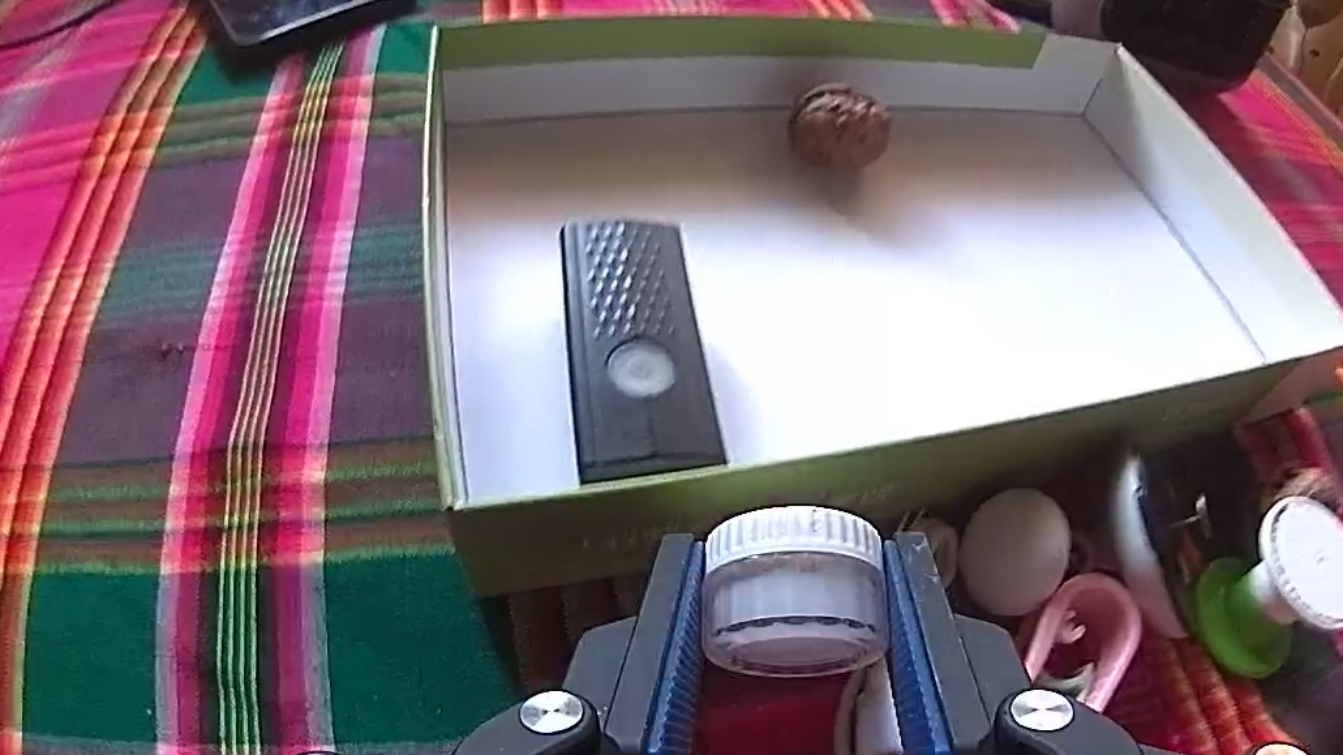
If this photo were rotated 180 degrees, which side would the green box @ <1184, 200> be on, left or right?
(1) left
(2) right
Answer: (1)
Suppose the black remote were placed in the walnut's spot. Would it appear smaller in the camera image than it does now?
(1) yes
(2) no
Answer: (1)
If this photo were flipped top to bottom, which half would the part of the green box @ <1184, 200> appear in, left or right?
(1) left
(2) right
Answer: (2)
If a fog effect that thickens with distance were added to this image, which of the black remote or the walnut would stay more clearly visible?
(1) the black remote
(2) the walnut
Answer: (1)
